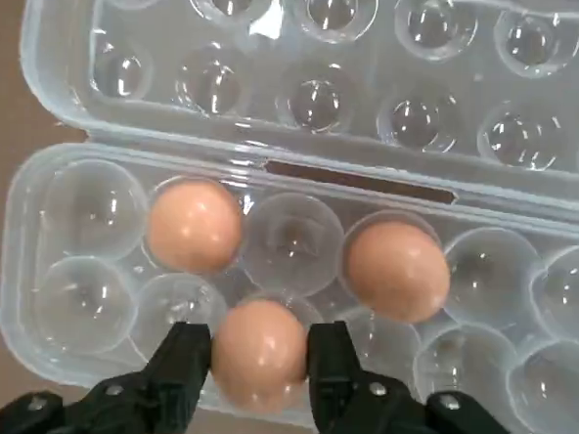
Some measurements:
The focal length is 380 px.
Tell me the distance from the camera to the spot at pixel column 440, row 292. [inches]
6.1
Tell me the distance from the camera to the spot at pixel column 133, row 271. [inches]
7.2
Tell me the distance from the camera to the spot at pixel column 571, row 57. [inches]
6.9
